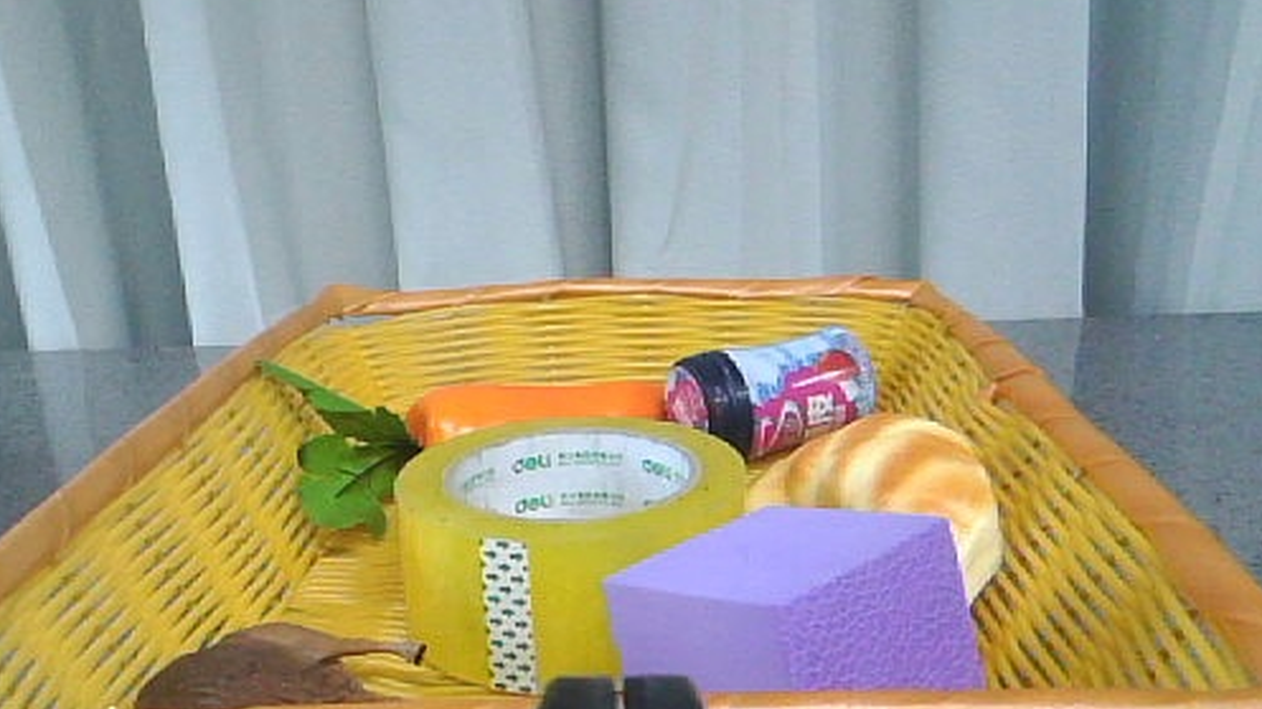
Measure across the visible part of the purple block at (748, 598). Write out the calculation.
Real size ≈ 8.1 cm
Opposite edges: (608, 601), (966, 595)
Size in pixels = √((966 - 608)² + (601 - 595)²) = 358 px
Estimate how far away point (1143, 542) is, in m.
0.303
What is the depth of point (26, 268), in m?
0.762
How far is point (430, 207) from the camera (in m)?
0.734
